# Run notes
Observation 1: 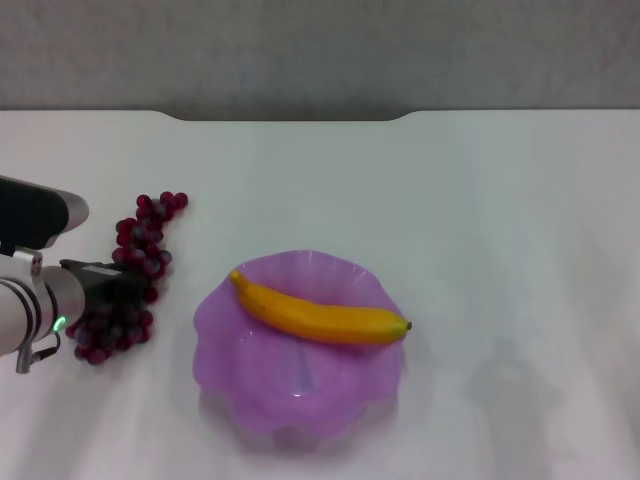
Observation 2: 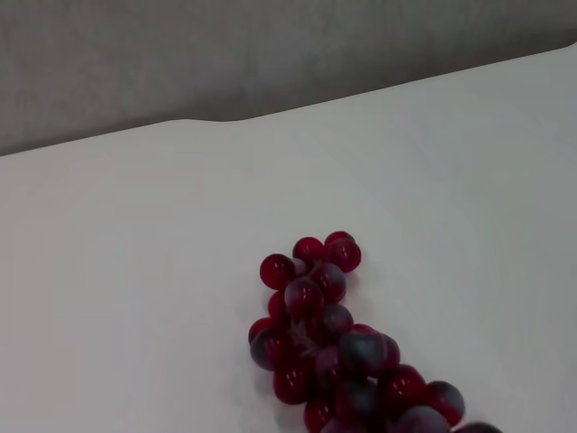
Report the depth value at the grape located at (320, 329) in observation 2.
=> 25.0 centimeters
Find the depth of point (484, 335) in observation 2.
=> 27.5 centimeters
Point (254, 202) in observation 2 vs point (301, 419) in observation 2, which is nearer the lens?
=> point (301, 419) in observation 2
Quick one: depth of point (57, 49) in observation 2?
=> 40.4 centimeters
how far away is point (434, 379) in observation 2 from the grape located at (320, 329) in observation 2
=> 5.9 centimeters
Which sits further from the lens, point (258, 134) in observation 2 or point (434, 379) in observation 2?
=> point (258, 134) in observation 2
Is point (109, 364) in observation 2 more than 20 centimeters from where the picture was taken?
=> yes
